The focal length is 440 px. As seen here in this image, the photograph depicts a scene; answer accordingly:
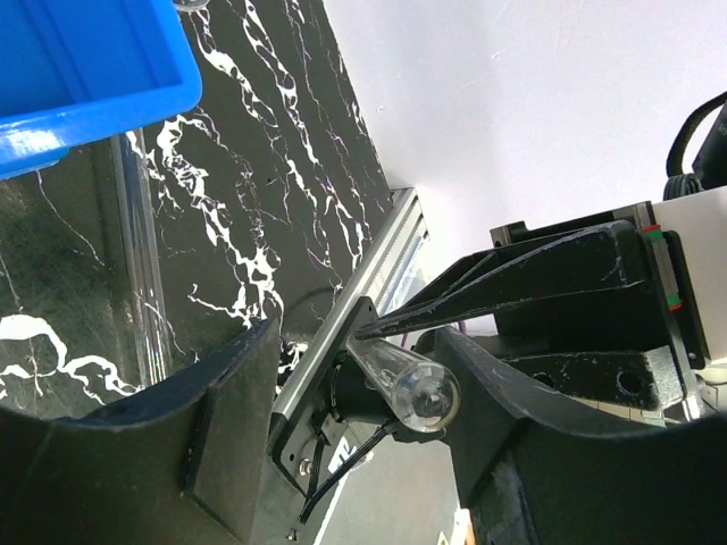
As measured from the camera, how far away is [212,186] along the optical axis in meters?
0.310

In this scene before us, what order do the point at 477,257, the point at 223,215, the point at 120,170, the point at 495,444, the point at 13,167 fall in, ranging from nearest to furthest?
the point at 495,444
the point at 13,167
the point at 477,257
the point at 120,170
the point at 223,215

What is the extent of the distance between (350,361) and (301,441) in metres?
0.083

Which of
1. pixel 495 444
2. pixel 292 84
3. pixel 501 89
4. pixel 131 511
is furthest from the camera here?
pixel 501 89

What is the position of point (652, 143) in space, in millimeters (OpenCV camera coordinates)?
(315, -146, 480)

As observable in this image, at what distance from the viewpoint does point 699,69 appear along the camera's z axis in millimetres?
424

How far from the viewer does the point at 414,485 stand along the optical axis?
59.4 cm

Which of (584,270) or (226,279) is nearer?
(584,270)

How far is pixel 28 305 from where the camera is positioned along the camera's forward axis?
0.684 ft

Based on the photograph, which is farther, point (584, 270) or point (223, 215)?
point (223, 215)

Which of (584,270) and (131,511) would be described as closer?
(131,511)

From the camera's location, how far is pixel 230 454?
3.59 inches

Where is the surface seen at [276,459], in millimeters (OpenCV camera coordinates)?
(-70, 145, 350)

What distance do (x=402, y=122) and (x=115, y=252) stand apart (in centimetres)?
41.7

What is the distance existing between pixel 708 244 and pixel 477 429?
113 mm

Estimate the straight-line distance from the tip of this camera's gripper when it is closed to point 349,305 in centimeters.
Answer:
31.3

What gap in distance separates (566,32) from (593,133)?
0.114 metres

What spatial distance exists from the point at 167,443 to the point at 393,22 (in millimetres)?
537

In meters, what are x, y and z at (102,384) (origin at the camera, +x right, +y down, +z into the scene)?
(-0.142, 0.058, 0.238)

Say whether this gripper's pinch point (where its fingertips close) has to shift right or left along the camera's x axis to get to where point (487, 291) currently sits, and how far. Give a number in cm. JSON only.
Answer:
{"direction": "right", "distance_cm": 5.1}

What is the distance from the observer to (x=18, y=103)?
0.660 feet

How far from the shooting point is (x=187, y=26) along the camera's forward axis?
295 mm

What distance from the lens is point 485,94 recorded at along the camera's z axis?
51.2 cm

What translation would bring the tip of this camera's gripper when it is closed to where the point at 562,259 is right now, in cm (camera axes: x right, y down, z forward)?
(7.4, -2.6, 1.1)

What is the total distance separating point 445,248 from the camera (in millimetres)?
677

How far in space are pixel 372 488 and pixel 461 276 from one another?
1.166ft

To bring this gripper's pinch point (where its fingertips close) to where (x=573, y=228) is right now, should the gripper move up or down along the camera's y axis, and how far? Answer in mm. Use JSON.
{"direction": "up", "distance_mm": 40}
